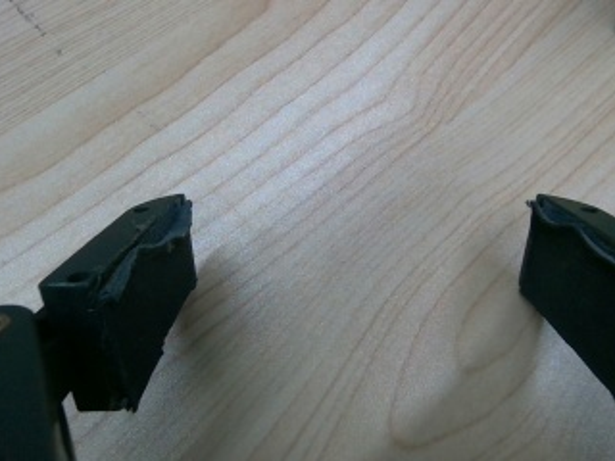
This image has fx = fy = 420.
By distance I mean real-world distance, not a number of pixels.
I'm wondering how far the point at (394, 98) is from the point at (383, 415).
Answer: 0.088 m
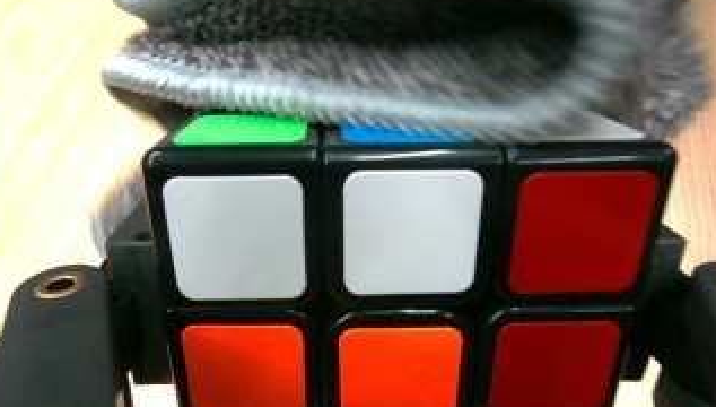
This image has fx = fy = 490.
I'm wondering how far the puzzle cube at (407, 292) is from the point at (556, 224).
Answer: 0.021 m
